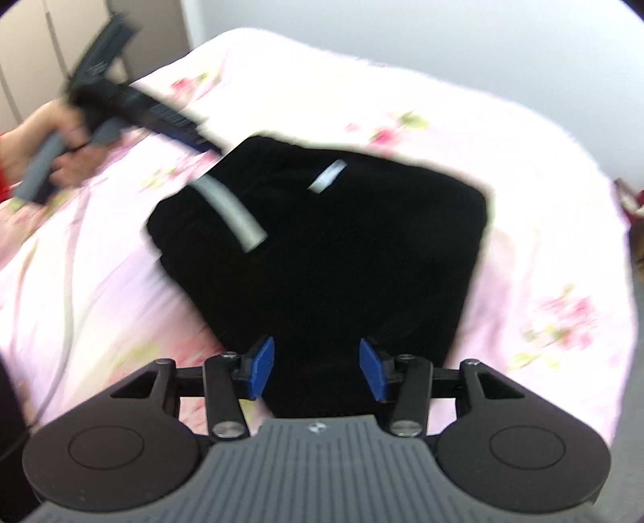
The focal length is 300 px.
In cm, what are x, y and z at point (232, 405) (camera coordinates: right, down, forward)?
(-2.2, 3.3, 6.8)

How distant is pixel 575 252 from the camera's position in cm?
27.4

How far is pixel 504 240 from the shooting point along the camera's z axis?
0.299 metres

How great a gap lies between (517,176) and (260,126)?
413 millimetres

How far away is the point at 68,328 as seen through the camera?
274 millimetres

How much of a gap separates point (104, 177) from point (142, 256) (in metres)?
0.281

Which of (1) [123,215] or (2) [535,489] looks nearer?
(2) [535,489]

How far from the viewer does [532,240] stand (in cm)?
29.3

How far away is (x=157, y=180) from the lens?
0.403m

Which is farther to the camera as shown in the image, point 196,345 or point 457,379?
point 196,345

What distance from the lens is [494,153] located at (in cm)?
38.2

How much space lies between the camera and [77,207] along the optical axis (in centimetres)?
40.4

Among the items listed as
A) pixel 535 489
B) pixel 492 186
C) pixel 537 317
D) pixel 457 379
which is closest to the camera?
pixel 535 489

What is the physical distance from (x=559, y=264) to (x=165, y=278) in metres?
0.460

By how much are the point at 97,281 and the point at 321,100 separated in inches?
18.77

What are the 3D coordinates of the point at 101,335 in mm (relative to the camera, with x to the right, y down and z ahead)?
(-251, 68, 270)

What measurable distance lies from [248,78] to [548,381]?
769 millimetres

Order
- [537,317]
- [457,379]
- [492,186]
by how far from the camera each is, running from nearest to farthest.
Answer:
1. [457,379]
2. [537,317]
3. [492,186]

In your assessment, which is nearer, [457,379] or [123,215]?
[457,379]

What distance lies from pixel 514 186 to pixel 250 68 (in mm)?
627

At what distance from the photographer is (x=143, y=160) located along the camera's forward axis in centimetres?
44.1

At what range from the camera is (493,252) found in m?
0.295

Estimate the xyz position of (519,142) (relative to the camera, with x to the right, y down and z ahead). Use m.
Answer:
(0.345, -0.233, 0.402)
